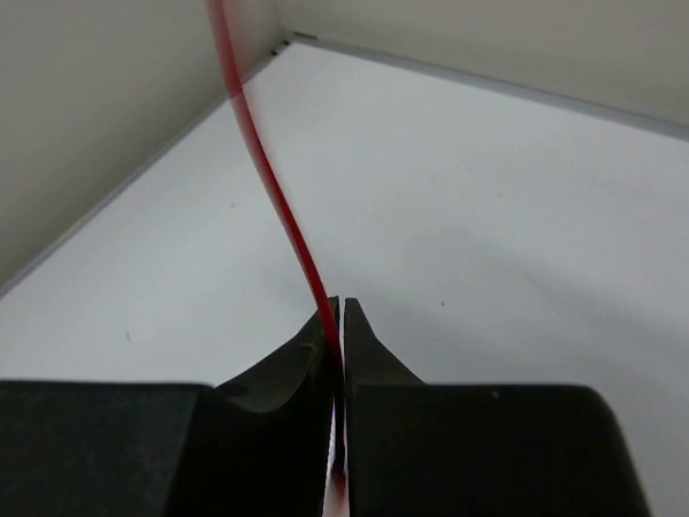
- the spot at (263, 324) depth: 0.410 m
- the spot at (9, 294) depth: 0.507 m
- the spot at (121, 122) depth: 0.581 m
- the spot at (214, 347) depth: 0.408 m
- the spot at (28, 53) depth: 0.478 m
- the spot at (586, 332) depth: 0.342 m
